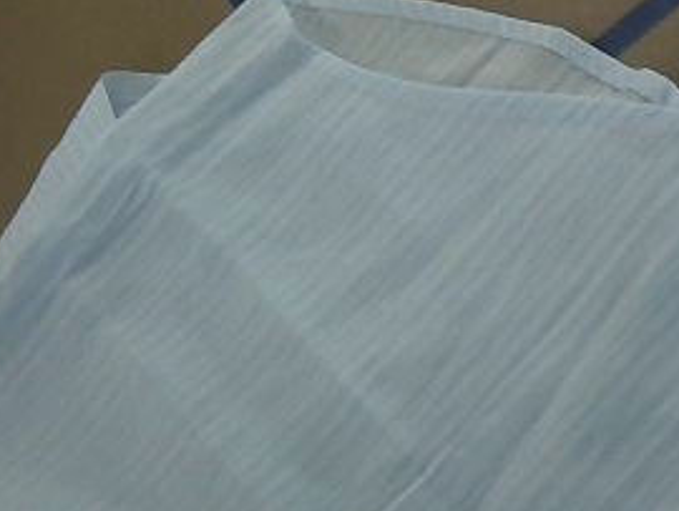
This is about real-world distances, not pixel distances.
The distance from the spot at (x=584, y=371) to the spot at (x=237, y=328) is 4.5 inches.
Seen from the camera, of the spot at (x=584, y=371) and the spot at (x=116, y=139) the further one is the spot at (x=116, y=139).
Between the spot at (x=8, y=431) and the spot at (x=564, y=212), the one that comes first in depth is the spot at (x=564, y=212).
